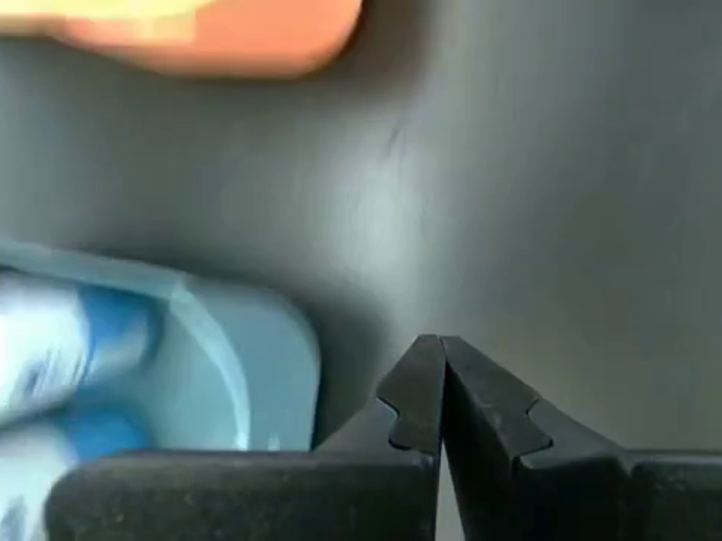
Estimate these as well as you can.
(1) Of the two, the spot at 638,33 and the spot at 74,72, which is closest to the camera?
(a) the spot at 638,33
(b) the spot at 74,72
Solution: (a)
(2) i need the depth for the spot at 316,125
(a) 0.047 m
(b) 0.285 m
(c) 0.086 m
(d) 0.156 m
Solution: (b)
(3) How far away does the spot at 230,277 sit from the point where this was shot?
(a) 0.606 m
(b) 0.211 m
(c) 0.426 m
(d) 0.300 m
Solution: (d)
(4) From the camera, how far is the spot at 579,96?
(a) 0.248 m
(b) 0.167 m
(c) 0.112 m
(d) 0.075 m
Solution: (a)
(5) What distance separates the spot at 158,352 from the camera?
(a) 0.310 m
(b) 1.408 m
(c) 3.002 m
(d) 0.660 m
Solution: (a)
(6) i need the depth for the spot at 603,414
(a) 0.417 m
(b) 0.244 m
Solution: (b)
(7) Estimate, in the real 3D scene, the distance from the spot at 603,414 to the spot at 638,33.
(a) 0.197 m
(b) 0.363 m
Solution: (a)
